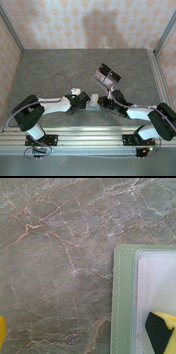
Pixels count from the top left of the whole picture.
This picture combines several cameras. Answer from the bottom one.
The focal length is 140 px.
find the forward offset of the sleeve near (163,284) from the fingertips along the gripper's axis 1.2 cm
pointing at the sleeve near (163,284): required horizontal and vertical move 5.8 cm to the right, 2.0 cm up
